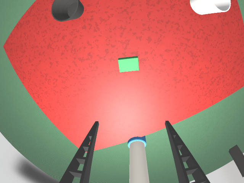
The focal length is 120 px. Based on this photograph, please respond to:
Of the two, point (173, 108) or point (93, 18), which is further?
point (173, 108)

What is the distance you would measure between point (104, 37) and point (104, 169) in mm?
2602

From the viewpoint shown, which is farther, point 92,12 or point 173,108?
point 173,108

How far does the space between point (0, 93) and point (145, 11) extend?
264.8cm

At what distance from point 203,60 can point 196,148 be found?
212.7cm

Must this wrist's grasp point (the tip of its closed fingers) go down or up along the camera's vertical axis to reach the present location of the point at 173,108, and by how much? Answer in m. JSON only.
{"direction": "down", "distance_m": 0.028}

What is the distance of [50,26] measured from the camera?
1.058ft

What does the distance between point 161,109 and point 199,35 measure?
31.2cm

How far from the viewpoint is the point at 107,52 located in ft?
1.193

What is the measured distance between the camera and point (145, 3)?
0.934 feet

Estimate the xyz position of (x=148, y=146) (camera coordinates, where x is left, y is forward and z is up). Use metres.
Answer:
(-0.393, 1.689, -0.841)

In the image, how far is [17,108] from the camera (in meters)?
1.542

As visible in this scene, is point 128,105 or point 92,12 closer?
point 92,12

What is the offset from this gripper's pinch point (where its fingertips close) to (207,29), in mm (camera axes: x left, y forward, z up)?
(-274, 140, 258)

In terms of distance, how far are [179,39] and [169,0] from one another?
0.133 m

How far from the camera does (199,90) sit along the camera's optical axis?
40.3 cm

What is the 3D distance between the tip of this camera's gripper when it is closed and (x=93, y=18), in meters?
0.326

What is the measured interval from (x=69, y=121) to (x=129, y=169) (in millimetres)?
2206

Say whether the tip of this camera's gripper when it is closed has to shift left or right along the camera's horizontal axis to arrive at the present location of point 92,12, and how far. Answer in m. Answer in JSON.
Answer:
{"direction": "left", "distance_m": 0.107}

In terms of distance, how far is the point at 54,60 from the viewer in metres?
0.380

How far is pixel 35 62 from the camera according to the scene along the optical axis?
1.266ft

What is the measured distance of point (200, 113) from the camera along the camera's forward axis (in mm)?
1366

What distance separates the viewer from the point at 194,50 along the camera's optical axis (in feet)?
1.106

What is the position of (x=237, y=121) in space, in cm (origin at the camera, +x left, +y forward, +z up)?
(-217.0, 145.0, -58.4)

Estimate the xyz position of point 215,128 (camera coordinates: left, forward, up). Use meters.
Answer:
(-1.557, 1.509, -0.626)
